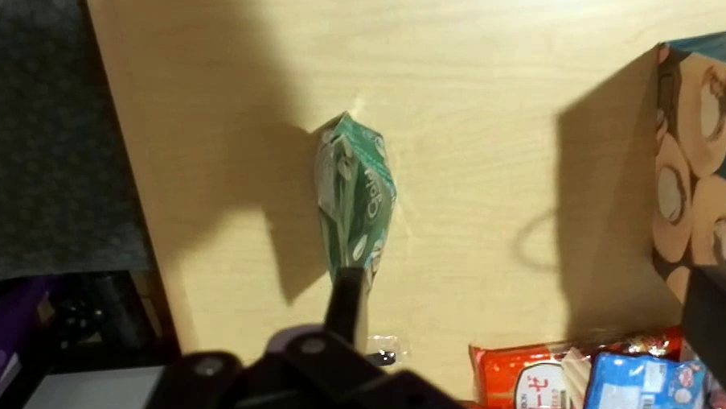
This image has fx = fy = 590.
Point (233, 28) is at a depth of 45.7 centimeters.
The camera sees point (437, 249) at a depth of 52.4 centimeters.
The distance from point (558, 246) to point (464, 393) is 18.1 centimeters.
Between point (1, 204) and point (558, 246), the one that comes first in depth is point (558, 246).
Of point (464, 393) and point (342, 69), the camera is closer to point (342, 69).
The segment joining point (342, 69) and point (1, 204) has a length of 58.9 centimeters.
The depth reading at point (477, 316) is 55.0 centimeters.
